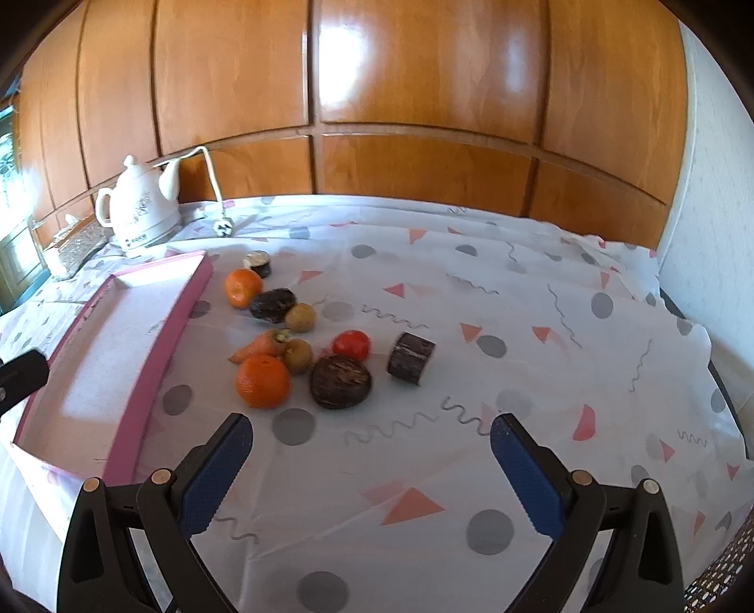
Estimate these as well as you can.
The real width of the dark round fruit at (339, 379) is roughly 1.7 inches.
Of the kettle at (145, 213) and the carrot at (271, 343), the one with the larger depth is the kettle.
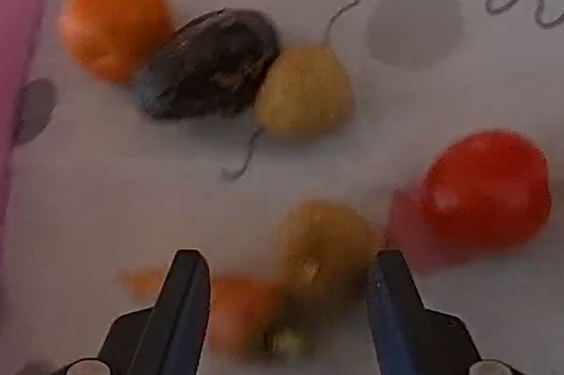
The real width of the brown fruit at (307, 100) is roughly 1.1 inches.
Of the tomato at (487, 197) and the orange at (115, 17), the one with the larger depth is the orange.
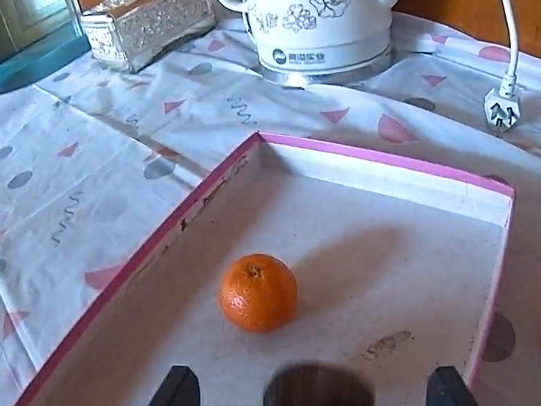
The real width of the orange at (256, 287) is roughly 1.5 inches.
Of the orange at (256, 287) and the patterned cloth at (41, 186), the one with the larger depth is the patterned cloth.
